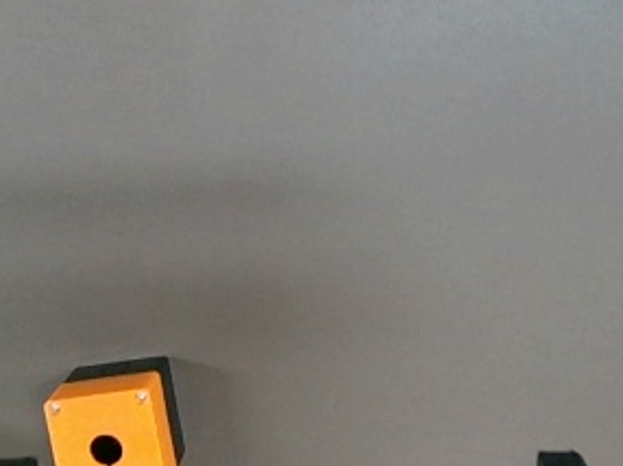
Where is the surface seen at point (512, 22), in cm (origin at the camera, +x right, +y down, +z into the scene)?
(13.8, -14.4, 56.3)

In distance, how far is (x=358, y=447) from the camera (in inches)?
24.91

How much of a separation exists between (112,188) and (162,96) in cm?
7.4

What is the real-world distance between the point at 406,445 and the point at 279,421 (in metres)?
0.094

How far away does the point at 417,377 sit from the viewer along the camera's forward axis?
620 millimetres

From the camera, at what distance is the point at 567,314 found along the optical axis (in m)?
0.605

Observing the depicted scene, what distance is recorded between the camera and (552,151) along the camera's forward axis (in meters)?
0.581

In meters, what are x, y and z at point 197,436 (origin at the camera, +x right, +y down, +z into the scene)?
(-0.083, 0.148, 0.636)

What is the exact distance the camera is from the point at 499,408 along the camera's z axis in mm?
622

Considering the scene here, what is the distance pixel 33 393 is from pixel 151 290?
4.64 inches

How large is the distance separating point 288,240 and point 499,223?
5.90 inches

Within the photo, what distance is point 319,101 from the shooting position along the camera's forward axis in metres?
0.581

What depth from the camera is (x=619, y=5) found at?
0.558 m

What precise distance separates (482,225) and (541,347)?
0.100m

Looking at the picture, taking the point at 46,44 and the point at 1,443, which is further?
the point at 1,443

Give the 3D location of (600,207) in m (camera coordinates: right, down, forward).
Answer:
(0.204, -0.018, 0.588)

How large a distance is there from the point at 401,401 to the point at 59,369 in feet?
0.819

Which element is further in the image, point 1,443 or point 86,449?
point 1,443

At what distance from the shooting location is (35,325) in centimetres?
62.3

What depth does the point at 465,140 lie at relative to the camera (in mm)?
582

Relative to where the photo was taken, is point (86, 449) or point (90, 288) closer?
point (86, 449)
